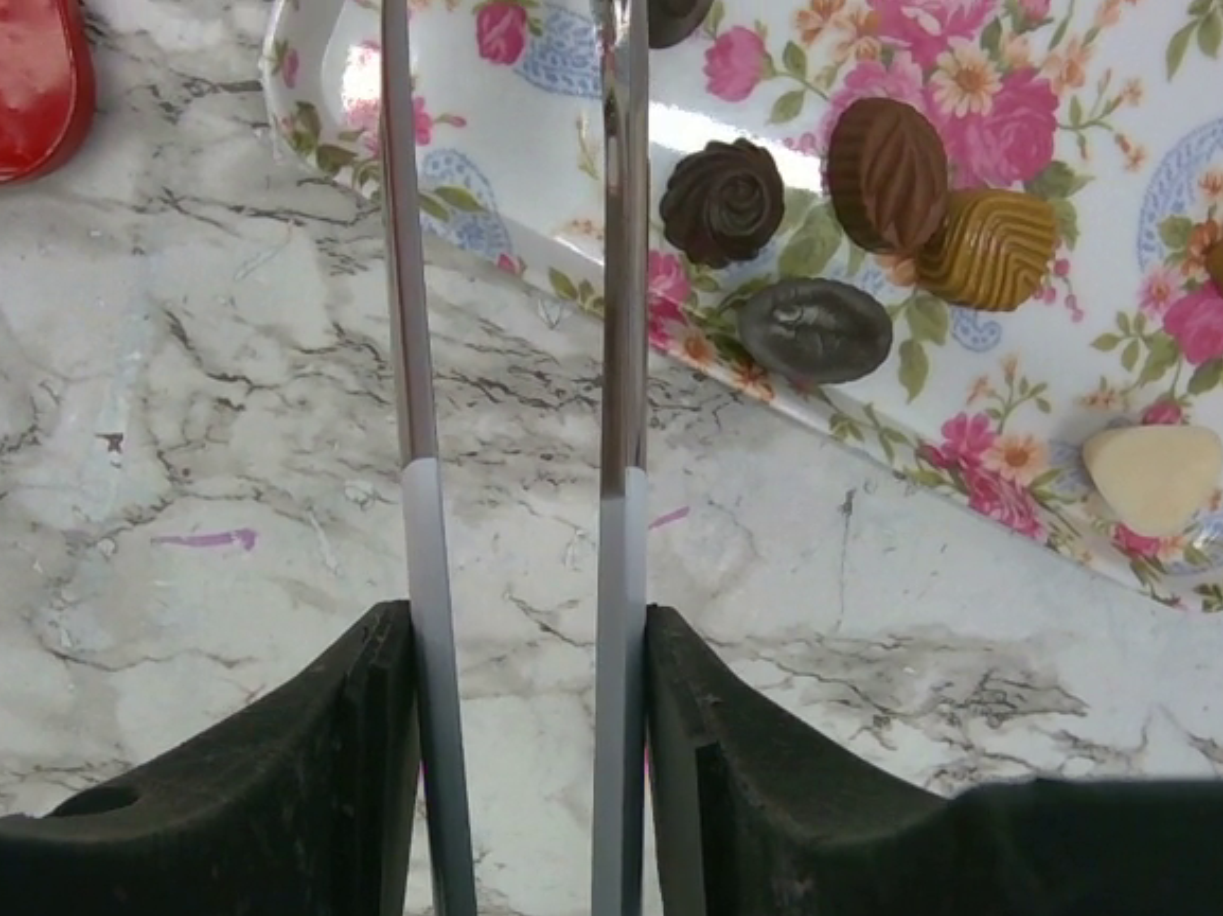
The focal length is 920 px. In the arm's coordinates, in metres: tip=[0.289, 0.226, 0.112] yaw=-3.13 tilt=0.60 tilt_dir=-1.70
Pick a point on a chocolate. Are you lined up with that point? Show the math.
Chocolate: at (725, 189)
Going straight down, the gripper lands at: (512, 477)
Offset right in the image ≈ 0.049 m
Offset up in the image ≈ 0.070 m
Image right, in the arm's axes = (cos(yaw), sin(yaw)) = (cos(-3.13), sin(-3.13)) = (-1.000, -0.012)
Image up, in the arm's axes = (-sin(yaw), cos(yaw)) = (0.012, -1.000)
Move = offset right · image right + offset up · image up = 0.049 · (-1.000, -0.012) + 0.070 · (0.012, -1.000) = (-0.048, -0.071) m
Target = tip + move = (0.289, 0.226) + (-0.048, -0.071) = (0.241, 0.155) m
Length of the move = √((-0.048)² + (-0.071)²) = 0.086 m
Lined up (within 0.02 m)? 0.086 ≥ 0.02, so no
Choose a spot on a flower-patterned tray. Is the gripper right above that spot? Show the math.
Flower-patterned tray: at (1137, 104)
Going straight down, the gripper lands at: (512, 477)
Offset right in the image ≈ 0.155 m
Offset up in the image ≈ 0.091 m
Image right, in the arm's axes = (cos(yaw), sin(yaw)) = (cos(-3.13), sin(-3.13)) = (-1.000, -0.012)
Image up, in the arm's axes = (-sin(yaw), cos(yaw)) = (0.012, -1.000)
Move = offset right · image right + offset up · image up = 0.155 · (-1.000, -0.012) + 0.091 · (0.012, -1.000) = (-0.154, -0.093) m
Target = tip + move = (0.289, 0.226) + (-0.154, -0.093) = (0.135, 0.133) m
Length of the move = √((-0.154)² + (-0.093)²) = 0.180 m
Lined up (within 0.02 m)? 0.180 ≥ 0.02, so no
